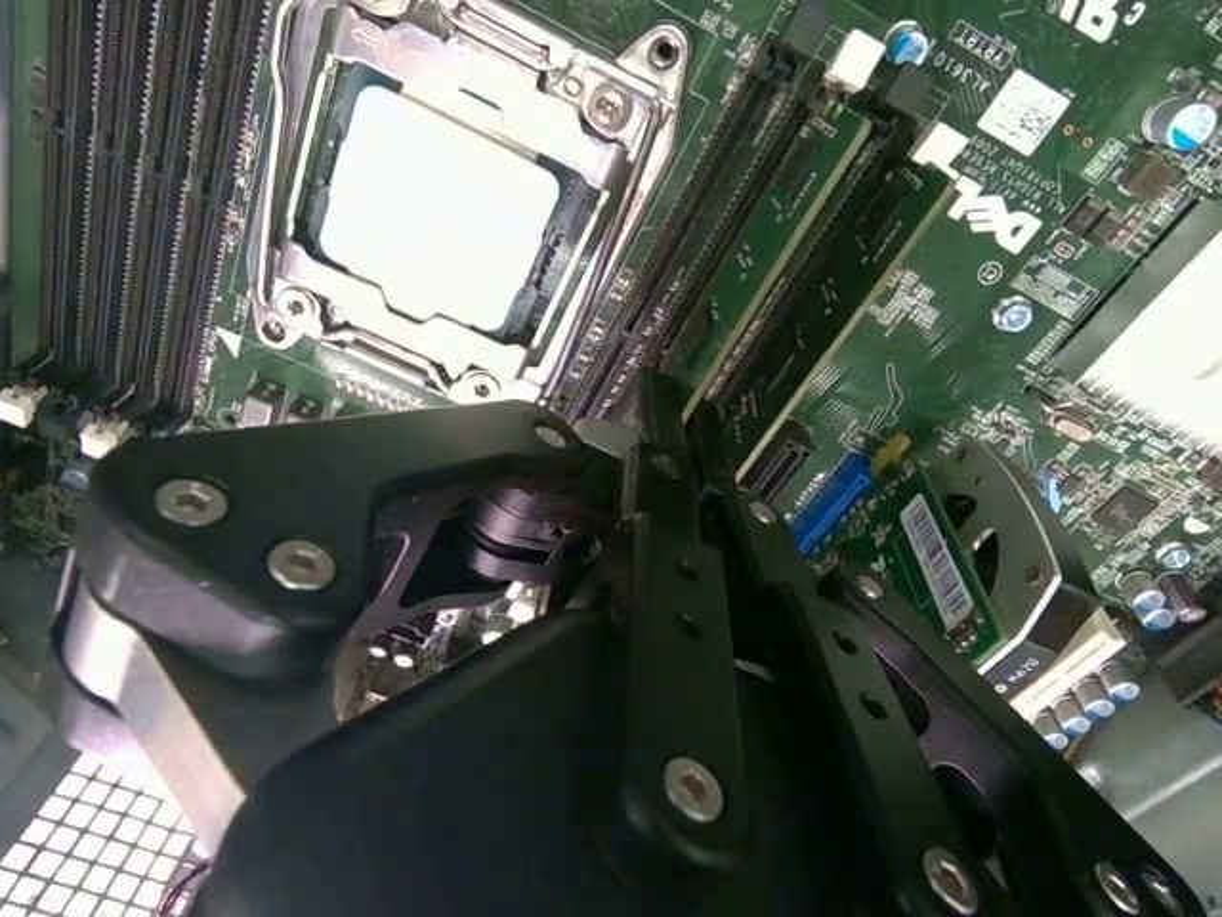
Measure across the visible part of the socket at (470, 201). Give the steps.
Physical size ≈ 7.6 cm
Opposite edges: (282, 183), (642, 218)
Size in the image = √((642 − 282)² + (218 − 183)²) = 362 px
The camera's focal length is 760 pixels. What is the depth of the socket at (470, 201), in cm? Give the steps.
Depth = focal length × physical size / size in the image = 760 × 7.6 / 362 = 16.0 cm
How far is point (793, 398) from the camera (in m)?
0.147
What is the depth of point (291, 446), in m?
0.088
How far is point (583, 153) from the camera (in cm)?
14.9
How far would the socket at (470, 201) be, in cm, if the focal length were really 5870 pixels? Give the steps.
Depth = focal length × physical size / size in the image = 5870 × 7.6 / 362 = 123.2 cm
